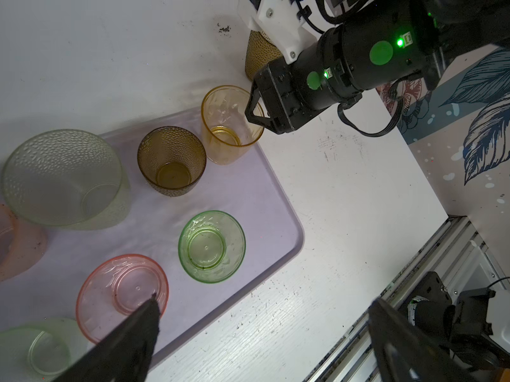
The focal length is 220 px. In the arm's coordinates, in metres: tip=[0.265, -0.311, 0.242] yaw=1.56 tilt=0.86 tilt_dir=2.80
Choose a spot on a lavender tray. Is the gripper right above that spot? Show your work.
Lavender tray: pixel (257, 198)
Where the gripper would land: (200, 280)
Gap right in the image ~ 0.080 m
Gap up in the image ~ 0.117 m
Image right, in the arm's axes = (cos(yaw), sin(yaw)) = (cos(1.56), sin(1.56)) = (0.011, 1.000)
Image up, in the arm's axes = (-sin(yaw), cos(yaw)) = (-1.000, 0.011)
Move = gap right * image right + gap up * image up = 0.080 * (0.011, 1.000) + 0.117 * (-1.000, 0.011) = (-0.116, 0.081) m
Target = tip + move = (0.265, -0.311) + (-0.116, 0.081) = (0.149, -0.230) m
Length of the move = sqrt((-0.116)**2 + 0.081**2) = 0.141 m
Lined up (within 0.02 m)? 0.141 >= 0.02, so no
